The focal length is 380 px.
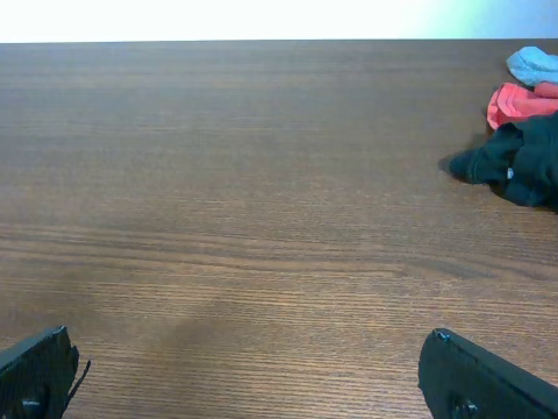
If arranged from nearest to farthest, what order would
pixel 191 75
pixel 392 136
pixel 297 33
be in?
pixel 392 136 → pixel 191 75 → pixel 297 33

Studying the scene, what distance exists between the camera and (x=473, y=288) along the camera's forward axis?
27.0 centimetres

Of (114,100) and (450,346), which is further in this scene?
(114,100)

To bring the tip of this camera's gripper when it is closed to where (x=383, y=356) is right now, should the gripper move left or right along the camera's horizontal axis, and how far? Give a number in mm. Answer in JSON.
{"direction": "right", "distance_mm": 71}

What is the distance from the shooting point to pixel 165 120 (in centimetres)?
40.8

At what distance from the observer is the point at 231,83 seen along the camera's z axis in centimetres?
46.8

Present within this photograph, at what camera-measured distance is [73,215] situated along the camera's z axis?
0.304 metres

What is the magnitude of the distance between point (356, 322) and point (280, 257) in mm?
70

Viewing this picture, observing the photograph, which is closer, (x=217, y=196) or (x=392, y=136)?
(x=217, y=196)

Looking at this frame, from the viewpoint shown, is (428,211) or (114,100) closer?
(428,211)

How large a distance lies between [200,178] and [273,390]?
0.640ft

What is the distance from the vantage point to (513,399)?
6.8cm

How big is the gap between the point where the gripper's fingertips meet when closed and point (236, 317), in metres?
0.157

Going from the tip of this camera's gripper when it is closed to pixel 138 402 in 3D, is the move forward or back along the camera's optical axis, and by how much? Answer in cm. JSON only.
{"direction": "forward", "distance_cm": 11.2}

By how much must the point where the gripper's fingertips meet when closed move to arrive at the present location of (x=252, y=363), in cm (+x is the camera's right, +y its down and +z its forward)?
(-0.8, 5.8, 13.1)

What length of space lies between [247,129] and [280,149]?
0.162 feet

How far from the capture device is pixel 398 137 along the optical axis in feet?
1.292

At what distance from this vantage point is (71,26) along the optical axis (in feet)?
1.771

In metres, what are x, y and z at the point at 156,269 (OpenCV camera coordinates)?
(-0.090, 0.044, 0.269)

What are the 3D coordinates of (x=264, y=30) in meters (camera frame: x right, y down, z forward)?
(-0.023, -0.266, 0.560)

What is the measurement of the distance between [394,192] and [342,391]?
17.9 cm

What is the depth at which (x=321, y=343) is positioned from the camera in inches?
9.31

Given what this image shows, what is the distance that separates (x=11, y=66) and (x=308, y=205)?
480 mm

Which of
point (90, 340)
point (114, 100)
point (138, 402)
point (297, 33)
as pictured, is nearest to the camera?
point (138, 402)

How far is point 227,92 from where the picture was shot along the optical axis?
1.481ft

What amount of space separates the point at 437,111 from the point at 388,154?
0.105 meters

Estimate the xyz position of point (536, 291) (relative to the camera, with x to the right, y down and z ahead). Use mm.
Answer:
(174, 56, 270)
